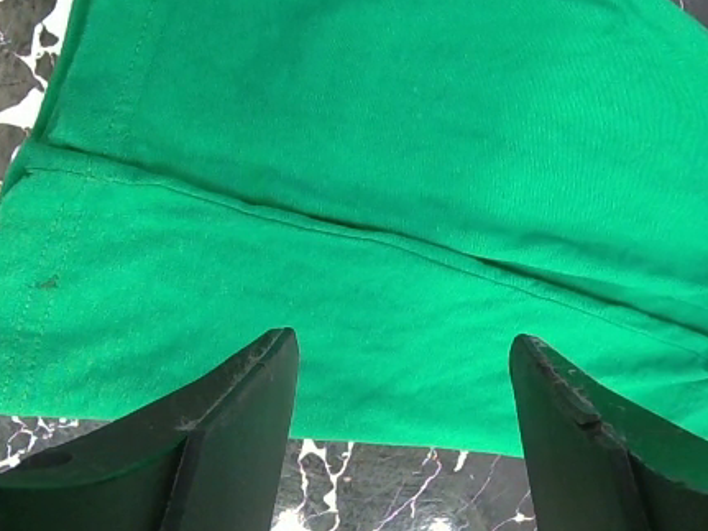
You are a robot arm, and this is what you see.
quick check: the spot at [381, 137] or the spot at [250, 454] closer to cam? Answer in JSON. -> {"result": "spot at [250, 454]"}
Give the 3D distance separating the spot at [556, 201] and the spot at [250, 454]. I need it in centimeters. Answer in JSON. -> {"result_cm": 19}
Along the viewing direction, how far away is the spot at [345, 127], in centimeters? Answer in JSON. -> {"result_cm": 22}
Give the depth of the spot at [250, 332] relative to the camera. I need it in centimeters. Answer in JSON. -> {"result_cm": 24}
